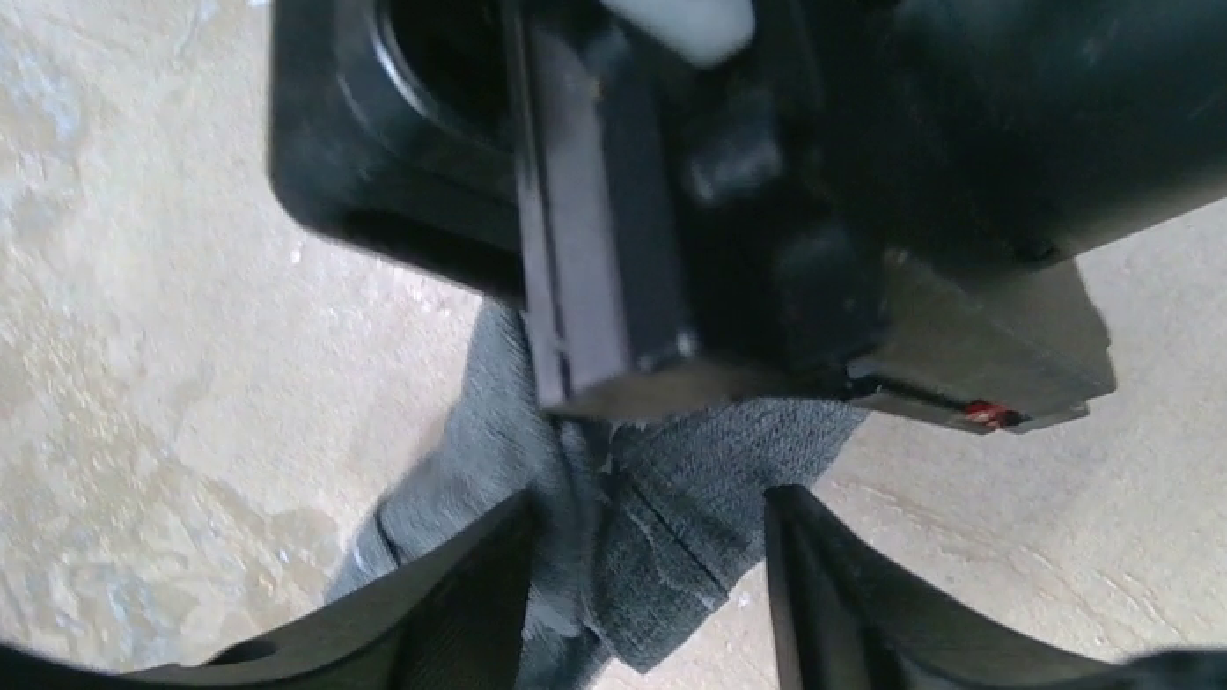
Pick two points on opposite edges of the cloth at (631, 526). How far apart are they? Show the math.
Actual span ≈ 6.8 cm
Opposite edges: (447, 424), (733, 583)
Apparent span = √((733 - 447)² + (583 - 424)²) = 327 px
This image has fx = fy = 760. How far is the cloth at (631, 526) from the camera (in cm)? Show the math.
Depth = focal length · actual span / apparent span = 760 · 6.8 / 327 = 15.8 cm
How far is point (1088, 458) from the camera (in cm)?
17.6
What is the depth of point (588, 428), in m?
0.149
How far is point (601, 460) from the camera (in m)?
0.150
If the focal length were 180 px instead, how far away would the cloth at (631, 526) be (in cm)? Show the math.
Depth = focal length · actual span / apparent span = 180 · 6.8 / 327 = 3.7 cm
